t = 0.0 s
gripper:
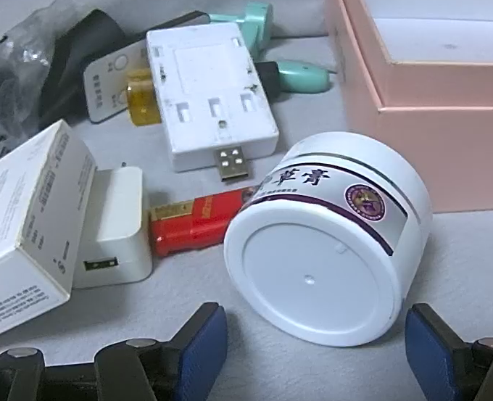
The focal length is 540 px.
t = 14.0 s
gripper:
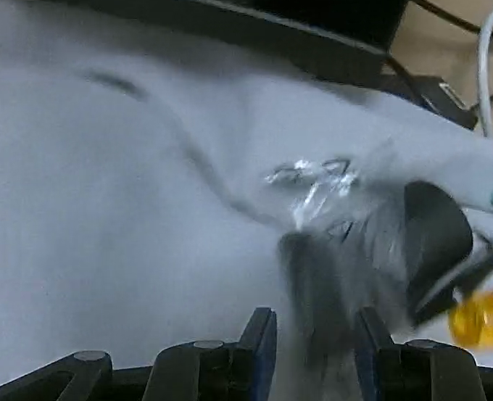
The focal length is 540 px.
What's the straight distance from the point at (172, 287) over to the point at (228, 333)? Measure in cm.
They're about 3.0 centimetres apart.

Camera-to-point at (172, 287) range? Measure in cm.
Roughly 22.3 centimetres from the viewpoint.

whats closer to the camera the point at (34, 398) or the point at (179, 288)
That's the point at (34, 398).

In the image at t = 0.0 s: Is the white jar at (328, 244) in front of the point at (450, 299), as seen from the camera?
yes

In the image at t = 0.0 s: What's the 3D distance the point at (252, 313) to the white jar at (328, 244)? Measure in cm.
Somewhere around 5.3 centimetres.

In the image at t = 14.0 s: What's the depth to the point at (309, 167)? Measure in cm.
24.3 centimetres.

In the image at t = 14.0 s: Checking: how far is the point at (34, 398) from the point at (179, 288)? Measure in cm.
Roughly 14.3 centimetres in a straight line.

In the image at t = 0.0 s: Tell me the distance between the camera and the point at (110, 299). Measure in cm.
Roughly 18.6 centimetres.

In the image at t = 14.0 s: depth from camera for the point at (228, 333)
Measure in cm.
Looks like 21.5 centimetres.

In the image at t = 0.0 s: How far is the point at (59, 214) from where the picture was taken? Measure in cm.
15.9 centimetres from the camera.

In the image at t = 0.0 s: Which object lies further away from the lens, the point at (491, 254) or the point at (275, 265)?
The point at (491, 254) is deeper.

